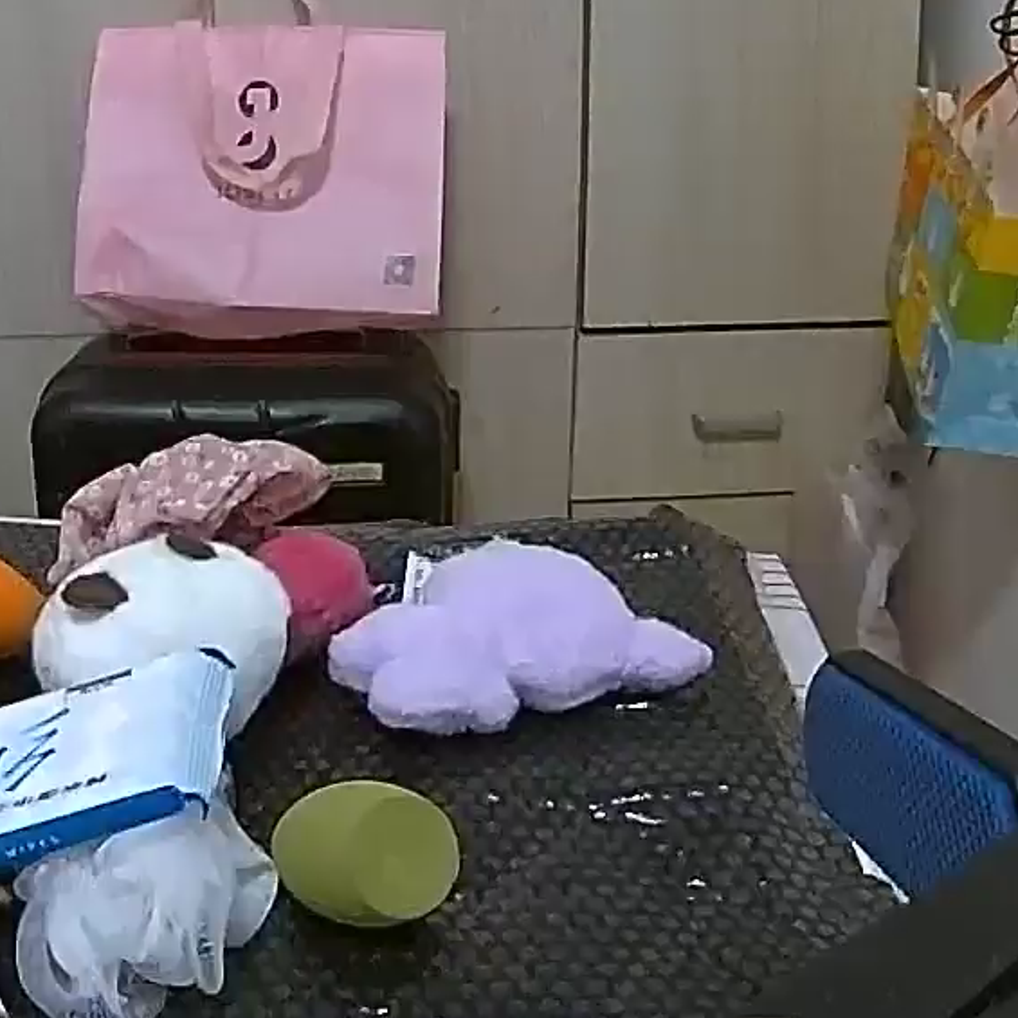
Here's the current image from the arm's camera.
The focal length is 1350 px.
farther object (the green sponge | the white plush dog): The white plush dog.
Distance (the white plush dog seen at column 164, row 615, the purple plush seen at column 516, row 660): 11.5 cm.
farther from lens, the purple plush or the wipes pack: The purple plush.
the wipes pack seen at column 74, row 768 → the pink bag seen at column 263, row 182 length: 84.5 cm.
the black mat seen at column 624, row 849 camera distance: 37.6 cm.
the green sponge grasp width: 5.0 cm.
